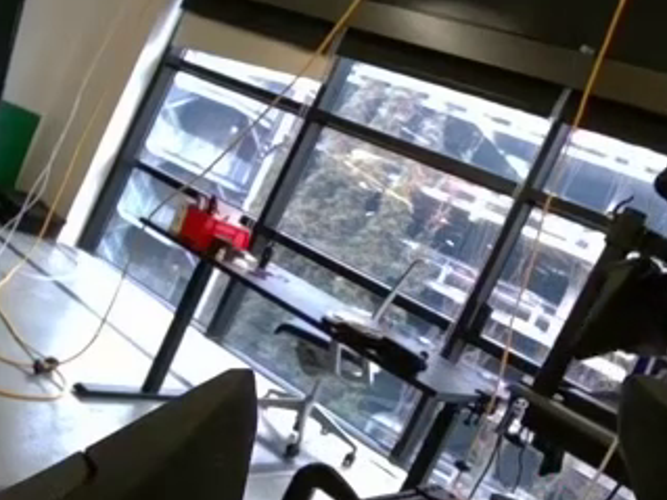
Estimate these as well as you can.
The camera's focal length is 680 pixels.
Input: Is point x=450, y=137 farther from the camera than point x=199, y=97, or is it the other way around?
Output: point x=199, y=97
Input: Which sits further from the lens, point x=28, y=277 or point x=212, y=187?
Output: point x=212, y=187
Input: Is point x=281, y=105 more remote from the camera than point x=490, y=231?
Output: yes
Input: Checking: how far is point x=404, y=36 from my camera right now in centimeters?
Output: 397 cm
